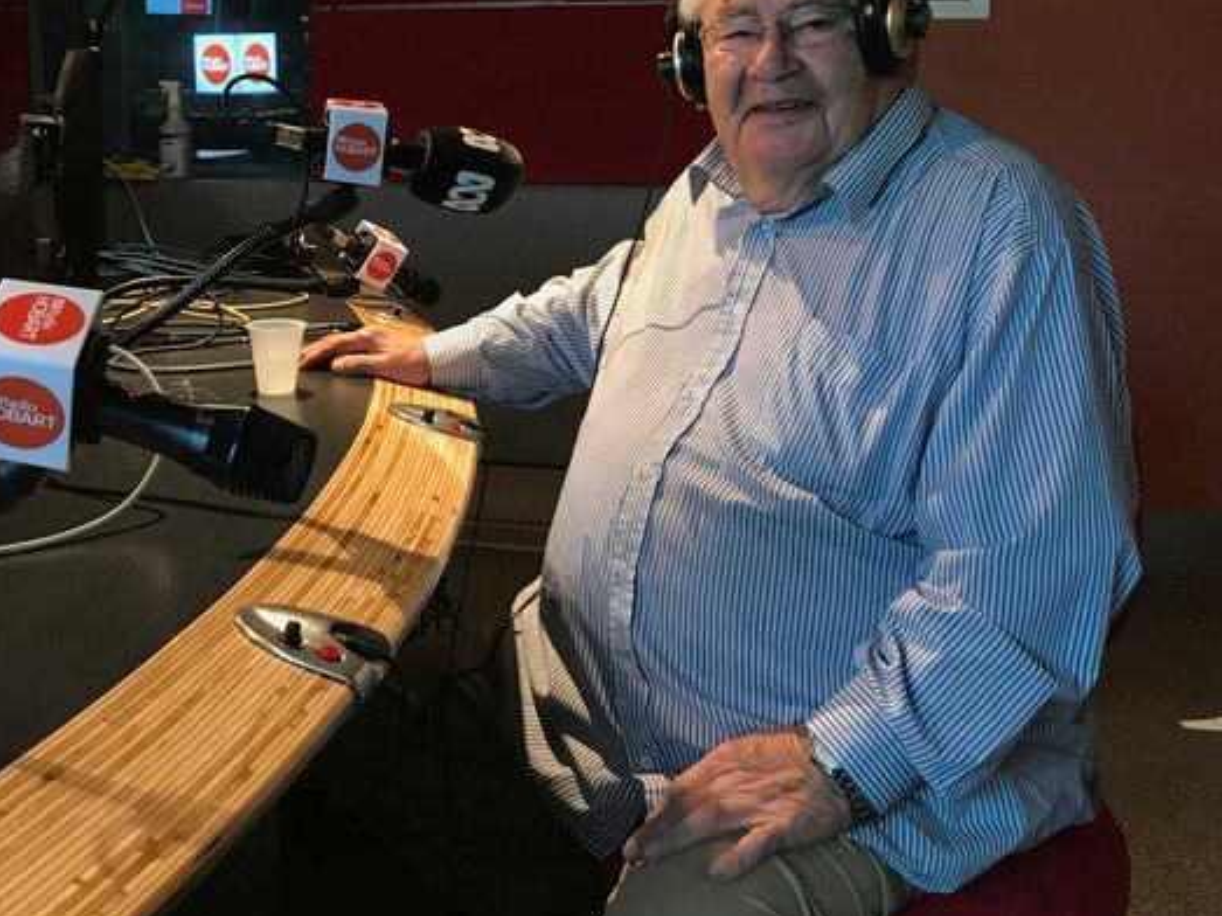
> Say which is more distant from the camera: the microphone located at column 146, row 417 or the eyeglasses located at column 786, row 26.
eyeglasses
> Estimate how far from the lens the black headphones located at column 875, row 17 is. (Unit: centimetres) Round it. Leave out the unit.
161
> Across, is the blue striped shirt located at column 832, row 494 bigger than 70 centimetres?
no
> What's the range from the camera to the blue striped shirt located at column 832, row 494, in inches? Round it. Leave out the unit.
61
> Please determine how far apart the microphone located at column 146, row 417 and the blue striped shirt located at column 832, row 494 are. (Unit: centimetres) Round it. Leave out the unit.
54
